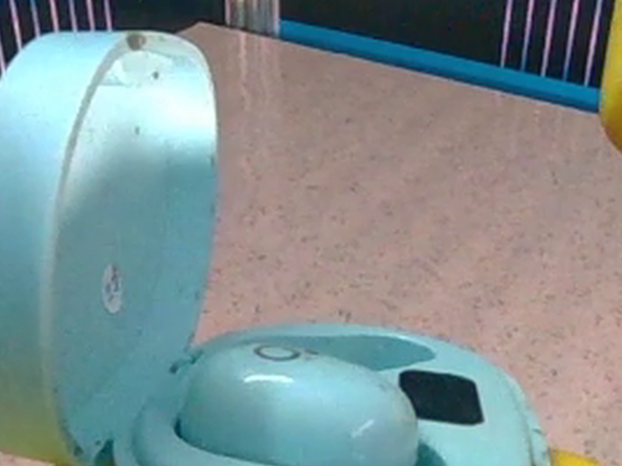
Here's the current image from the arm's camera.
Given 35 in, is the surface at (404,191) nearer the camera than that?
Yes.
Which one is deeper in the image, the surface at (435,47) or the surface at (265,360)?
surface at (435,47)
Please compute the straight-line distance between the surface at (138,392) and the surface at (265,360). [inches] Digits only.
0.8
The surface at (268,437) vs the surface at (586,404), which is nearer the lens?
surface at (268,437)
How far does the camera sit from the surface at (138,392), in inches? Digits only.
3.7
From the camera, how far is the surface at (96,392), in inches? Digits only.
3.3
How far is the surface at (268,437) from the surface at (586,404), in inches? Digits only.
14.0
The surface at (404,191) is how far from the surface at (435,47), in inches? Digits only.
10.7
